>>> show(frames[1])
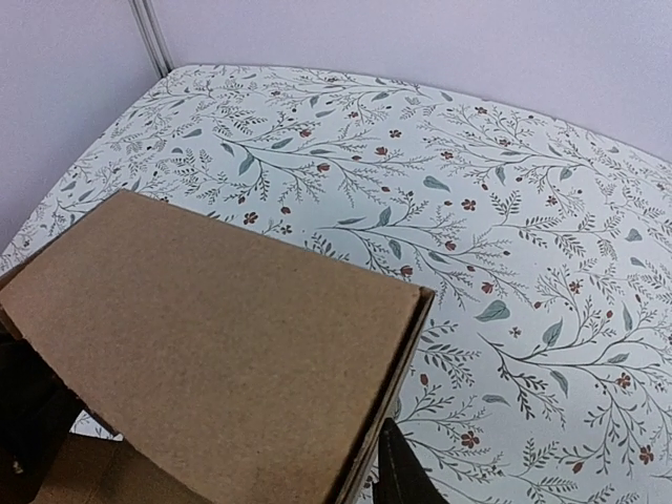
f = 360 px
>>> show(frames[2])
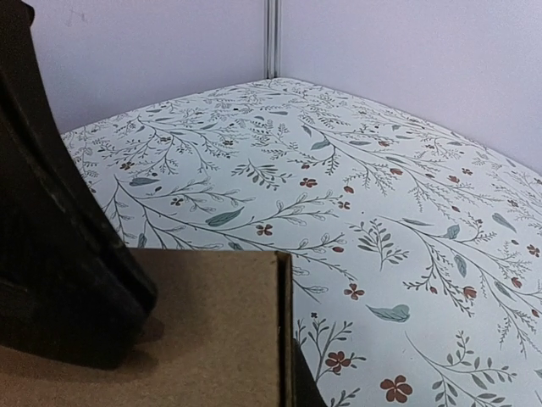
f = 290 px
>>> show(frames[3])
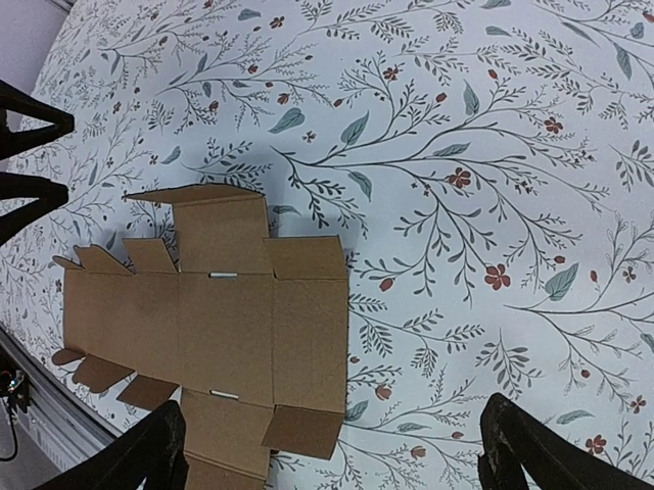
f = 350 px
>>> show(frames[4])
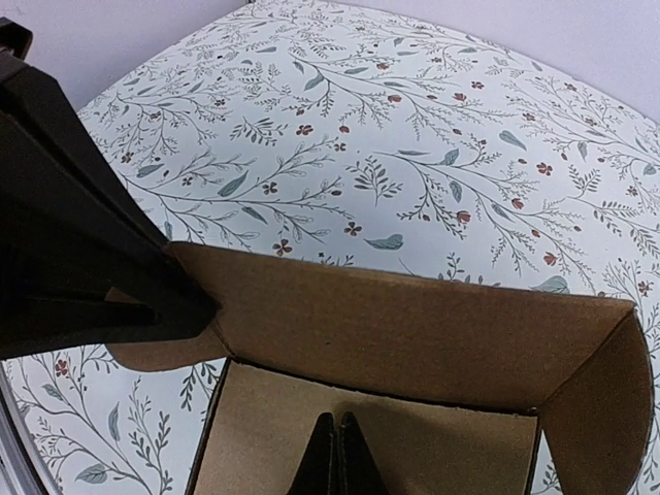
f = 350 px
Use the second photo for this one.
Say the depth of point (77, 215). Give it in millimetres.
33 millimetres

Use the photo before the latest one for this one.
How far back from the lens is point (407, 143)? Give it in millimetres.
254 millimetres

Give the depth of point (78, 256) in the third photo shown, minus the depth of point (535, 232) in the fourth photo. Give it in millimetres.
76 millimetres

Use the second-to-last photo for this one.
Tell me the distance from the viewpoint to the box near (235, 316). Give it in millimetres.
277 millimetres

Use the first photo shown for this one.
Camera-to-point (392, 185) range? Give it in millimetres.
390 millimetres

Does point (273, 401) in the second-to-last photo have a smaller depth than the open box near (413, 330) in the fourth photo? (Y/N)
N

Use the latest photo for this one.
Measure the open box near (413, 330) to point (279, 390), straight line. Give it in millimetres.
52 millimetres

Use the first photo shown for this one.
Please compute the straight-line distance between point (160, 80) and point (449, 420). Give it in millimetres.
821 millimetres

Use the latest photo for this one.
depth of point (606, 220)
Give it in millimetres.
248 millimetres

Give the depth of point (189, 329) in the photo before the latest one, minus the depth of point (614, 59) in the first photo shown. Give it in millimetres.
-48 millimetres

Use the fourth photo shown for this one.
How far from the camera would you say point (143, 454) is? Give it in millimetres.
184 millimetres

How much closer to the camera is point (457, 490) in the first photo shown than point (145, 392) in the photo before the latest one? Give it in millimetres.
61 millimetres

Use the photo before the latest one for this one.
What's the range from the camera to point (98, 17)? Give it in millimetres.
447 millimetres

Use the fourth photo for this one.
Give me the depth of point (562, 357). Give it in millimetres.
69 millimetres

